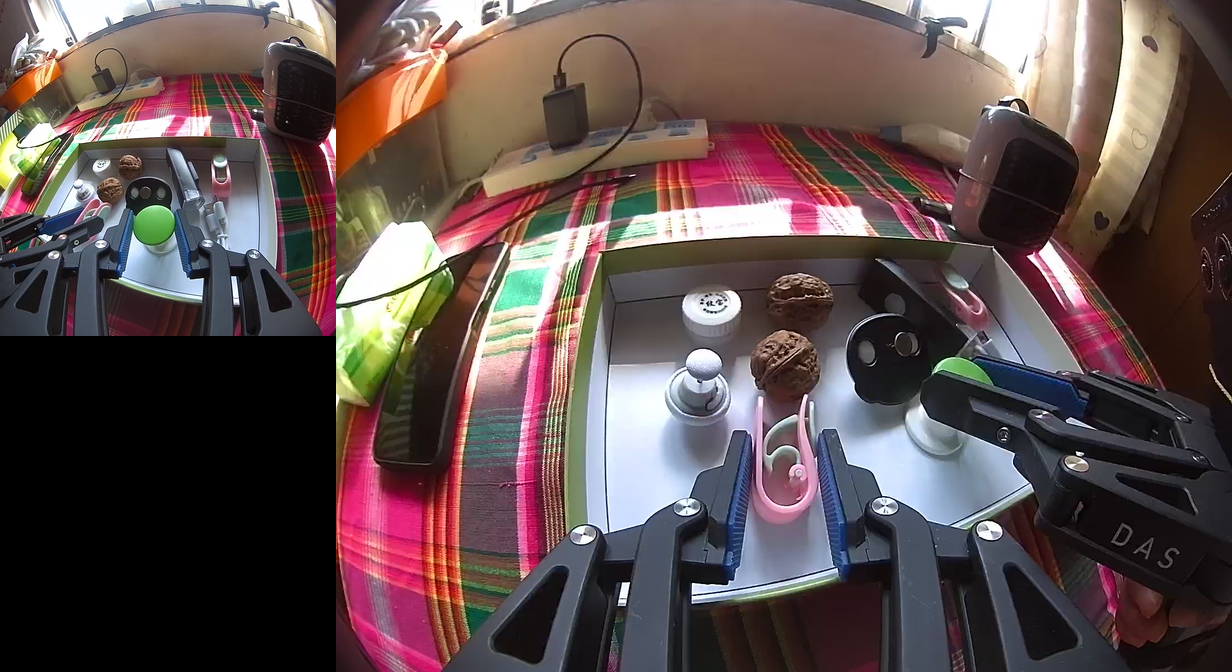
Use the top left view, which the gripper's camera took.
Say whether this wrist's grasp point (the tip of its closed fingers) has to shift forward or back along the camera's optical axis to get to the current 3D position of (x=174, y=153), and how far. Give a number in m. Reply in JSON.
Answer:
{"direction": "forward", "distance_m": 0.037}

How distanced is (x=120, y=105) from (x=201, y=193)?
31.8cm

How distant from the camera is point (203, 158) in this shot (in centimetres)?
18.2

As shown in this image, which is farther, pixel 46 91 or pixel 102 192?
pixel 46 91

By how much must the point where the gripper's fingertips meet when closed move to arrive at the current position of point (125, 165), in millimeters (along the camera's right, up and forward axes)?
(-35, 43, 44)

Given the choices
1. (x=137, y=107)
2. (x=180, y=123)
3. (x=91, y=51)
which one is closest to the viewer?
(x=180, y=123)

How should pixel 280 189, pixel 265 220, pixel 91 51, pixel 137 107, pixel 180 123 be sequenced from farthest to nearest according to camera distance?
pixel 91 51 > pixel 137 107 > pixel 180 123 > pixel 280 189 > pixel 265 220

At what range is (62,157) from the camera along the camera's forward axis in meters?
0.266

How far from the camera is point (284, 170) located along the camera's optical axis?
15.5cm

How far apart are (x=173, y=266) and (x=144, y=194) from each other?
0.071 m

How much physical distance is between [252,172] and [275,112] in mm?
89

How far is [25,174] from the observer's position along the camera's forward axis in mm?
252

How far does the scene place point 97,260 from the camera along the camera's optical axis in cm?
6.2

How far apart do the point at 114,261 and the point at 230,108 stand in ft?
0.930

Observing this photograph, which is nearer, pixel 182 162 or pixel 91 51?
pixel 182 162

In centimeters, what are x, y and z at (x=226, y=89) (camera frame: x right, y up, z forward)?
(13.6, 17.9, 31.5)

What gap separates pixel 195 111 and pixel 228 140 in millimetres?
130

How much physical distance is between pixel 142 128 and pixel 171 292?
0.779 feet

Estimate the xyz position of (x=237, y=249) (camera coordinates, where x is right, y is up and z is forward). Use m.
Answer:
(0.061, -0.069, 0.115)

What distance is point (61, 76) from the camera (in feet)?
1.406

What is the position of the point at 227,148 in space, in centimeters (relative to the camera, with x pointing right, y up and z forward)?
(6.5, 2.2, 16.4)

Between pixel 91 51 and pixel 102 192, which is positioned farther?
pixel 91 51

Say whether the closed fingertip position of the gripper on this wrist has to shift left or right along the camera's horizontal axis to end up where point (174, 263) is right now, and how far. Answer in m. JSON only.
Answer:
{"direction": "right", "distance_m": 0.019}

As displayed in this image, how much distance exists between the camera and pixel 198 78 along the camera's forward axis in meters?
0.384

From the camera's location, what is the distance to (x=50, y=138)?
29.7 centimetres

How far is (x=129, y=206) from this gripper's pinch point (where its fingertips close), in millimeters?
35

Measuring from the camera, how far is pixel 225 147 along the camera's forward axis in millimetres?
164
